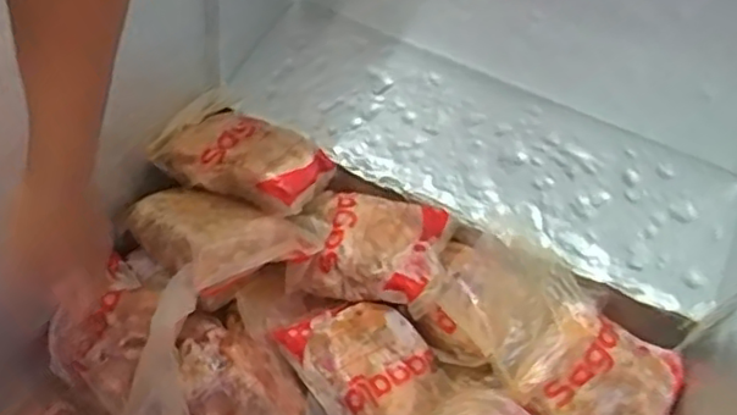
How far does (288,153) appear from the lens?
37.44 inches

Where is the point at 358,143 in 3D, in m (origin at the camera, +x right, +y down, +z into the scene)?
(-0.019, -0.090, 1.060)

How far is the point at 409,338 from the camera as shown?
91.4cm

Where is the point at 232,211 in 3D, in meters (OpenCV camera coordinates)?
(-0.169, 0.005, 0.887)

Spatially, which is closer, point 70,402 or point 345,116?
point 70,402

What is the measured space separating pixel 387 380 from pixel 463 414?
10.1 cm

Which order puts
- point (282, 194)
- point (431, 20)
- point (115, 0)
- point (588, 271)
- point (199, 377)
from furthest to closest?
point (431, 20) → point (588, 271) → point (282, 194) → point (199, 377) → point (115, 0)

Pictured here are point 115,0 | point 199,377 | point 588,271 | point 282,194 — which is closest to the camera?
point 115,0

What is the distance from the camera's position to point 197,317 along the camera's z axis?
86.7cm

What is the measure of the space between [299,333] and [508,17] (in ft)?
1.780

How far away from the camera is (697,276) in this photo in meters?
1.000

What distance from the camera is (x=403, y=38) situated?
3.758ft

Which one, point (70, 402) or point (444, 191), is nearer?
point (70, 402)

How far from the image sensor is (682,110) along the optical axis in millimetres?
1113

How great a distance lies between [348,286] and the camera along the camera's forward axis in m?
0.920

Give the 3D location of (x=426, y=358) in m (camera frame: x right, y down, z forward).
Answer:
(0.069, 0.187, 0.906)

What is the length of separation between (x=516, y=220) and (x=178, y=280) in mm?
479

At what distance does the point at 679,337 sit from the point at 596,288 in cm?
11.2

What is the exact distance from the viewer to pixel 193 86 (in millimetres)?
973

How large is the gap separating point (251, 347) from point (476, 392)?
28.0 centimetres

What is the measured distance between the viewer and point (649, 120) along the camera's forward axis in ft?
3.691

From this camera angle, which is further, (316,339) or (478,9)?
(478,9)

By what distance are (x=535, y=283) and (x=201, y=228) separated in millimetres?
426
